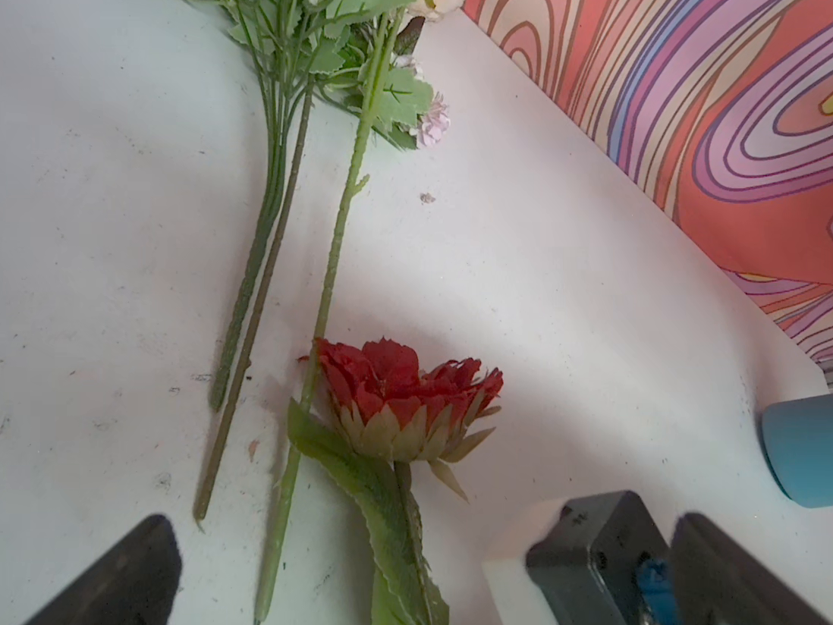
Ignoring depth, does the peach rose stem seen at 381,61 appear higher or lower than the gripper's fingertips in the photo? The peach rose stem seen at 381,61 is higher in the photo.
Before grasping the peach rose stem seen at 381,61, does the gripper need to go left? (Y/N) Y
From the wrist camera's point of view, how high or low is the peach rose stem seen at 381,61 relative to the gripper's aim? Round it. Just 0.05 meters up.
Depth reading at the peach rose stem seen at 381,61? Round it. 0.31 meters, roughly.
